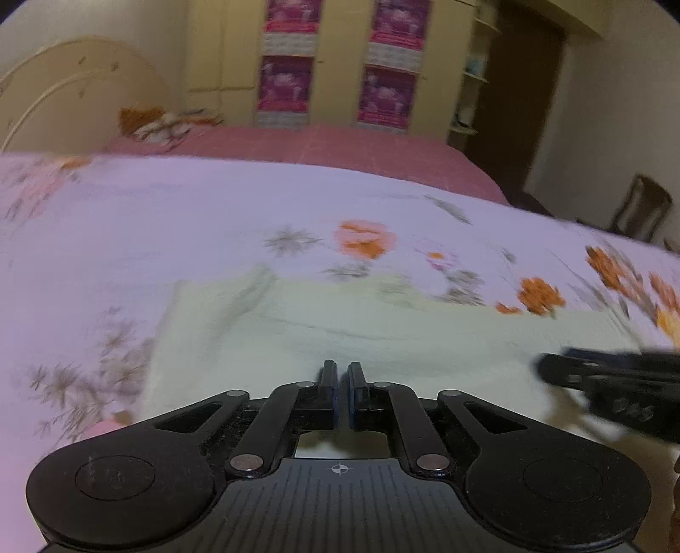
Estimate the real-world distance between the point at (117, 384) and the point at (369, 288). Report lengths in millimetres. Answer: 180 millimetres
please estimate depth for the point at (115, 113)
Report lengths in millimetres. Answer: 1146 millimetres
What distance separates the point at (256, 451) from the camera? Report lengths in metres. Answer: 0.065 metres
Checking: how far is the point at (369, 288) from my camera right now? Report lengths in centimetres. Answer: 22.7 centimetres
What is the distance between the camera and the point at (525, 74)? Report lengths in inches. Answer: 81.7 inches
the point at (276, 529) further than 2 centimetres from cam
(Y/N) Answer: Y
